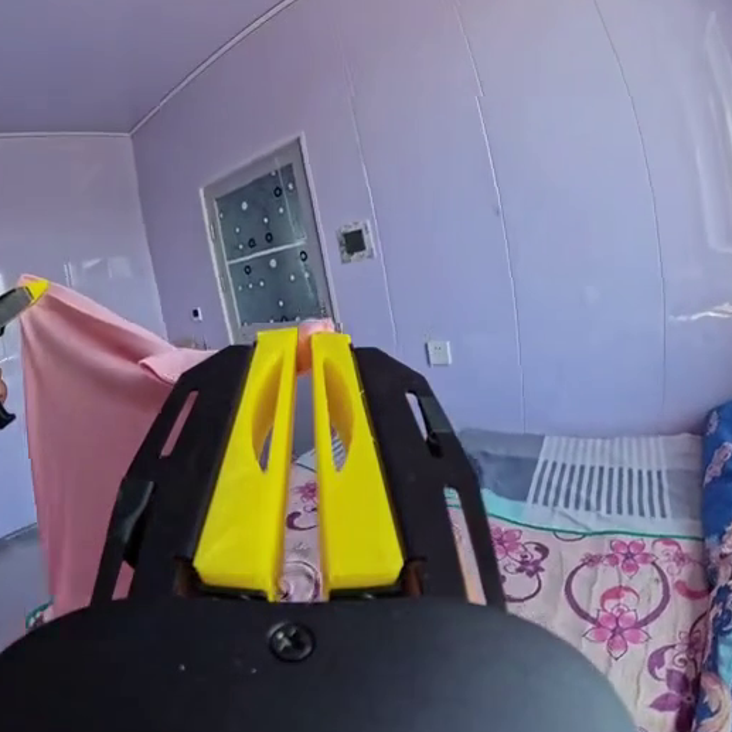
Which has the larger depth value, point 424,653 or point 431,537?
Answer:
point 431,537
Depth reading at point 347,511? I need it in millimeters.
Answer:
71 millimetres
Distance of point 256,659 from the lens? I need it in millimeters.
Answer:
44 millimetres
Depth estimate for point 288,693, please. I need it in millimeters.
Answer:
41 millimetres
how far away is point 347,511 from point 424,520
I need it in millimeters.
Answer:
14 millimetres
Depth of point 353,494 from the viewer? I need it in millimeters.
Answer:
74 millimetres
